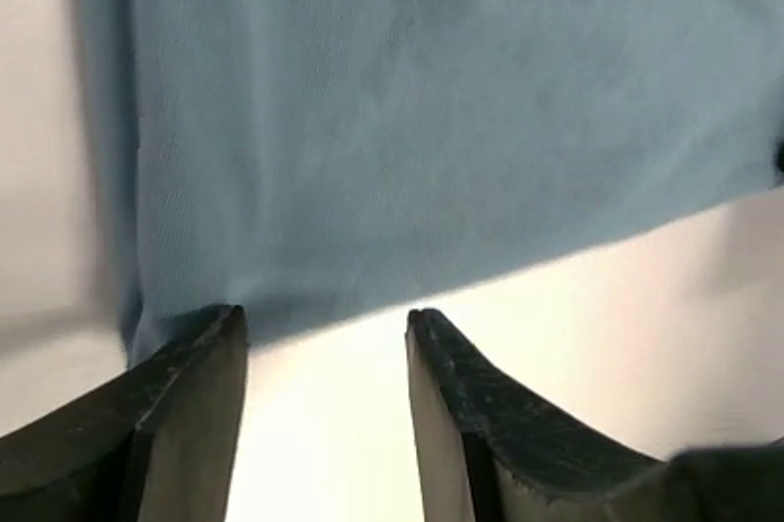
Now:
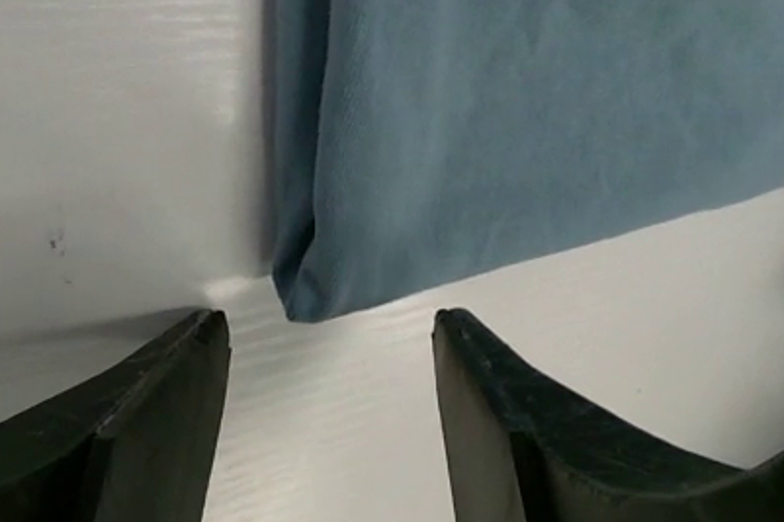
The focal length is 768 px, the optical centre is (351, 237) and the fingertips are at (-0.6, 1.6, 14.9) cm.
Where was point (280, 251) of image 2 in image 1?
[122, 307]
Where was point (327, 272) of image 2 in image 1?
[166, 329]
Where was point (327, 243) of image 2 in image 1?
[157, 307]
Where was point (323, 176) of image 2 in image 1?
[147, 242]
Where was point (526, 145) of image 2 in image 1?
[381, 198]
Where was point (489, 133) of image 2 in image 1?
[336, 189]
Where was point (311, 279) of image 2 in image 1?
[146, 339]
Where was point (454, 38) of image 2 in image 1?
[285, 101]
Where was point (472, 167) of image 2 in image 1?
[320, 222]
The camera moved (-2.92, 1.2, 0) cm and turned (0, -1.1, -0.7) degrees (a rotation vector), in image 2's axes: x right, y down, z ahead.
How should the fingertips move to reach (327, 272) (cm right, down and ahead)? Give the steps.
Same point in image 1: (166, 329)
Lens distortion: small
With the camera's turn undone = (166, 329) rotated by (0, 1.1, 0.7) degrees = (180, 326)
Parallax in x = 180 - 327 = -147 px
Pixels from centre = 180 - 351 = -171 px
Depth = (focal length × move right - pixels from centre × move ahead) / parallax = (768 × (-2.92) - (-171) × 0) / (-147) = (-2242.56 - 0) / (-147) = -2242.56 / (-147) = 15.3 cm
Right of the camera = (x - centre x) × depth / focal length = (327 - 351) × 15.3 / 768 = -0.5 cm
Down from the camera = (y - centre y) × depth / focal length = (272 - 237) × 15.3 / 768 = 0.7 cm
From the fingertips = (right, down, depth) - fingertips = (-0.5, 0.7, 15.3) - (-0.6, 1.6, 14.9) = (0.1, -0.9, 0.4) cm
Would closing now pinch that exact spot? maybe
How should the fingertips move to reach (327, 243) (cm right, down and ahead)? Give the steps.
Same point in image 1: (157, 307)
Lens distortion: small
With the camera's turn undone = (157, 307) rotated by (0, 1.1, 0.7) degrees = (172, 304)
Parallax in x = 172 - 327 = -155 px
Pixels from centre = 172 - 351 = -179 px
Depth = (focal length × move right - pixels from centre × move ahead) / parallax = (768 × (-2.92) - (-179) × 0) / (-155) = (-2242.56 - 0) / (-155) = -2242.56 / (-155) = 14.5 cm
Right of the camera = (x - centre x) × depth / focal length = (327 - 351) × 14.5 / 768 = -0.5 cm
Down from the camera = (y - centre y) × depth / focal length = (243 - 237) × 14.5 / 768 = 0.1 cm
From the fingertips = (right, down, depth) - fingertips = (-0.5, 0.1, 14.5) - (-0.6, 1.6, 14.9) = (0.1, -1.5, -0.4) cm
Would closing now pinch that exact spot? maybe
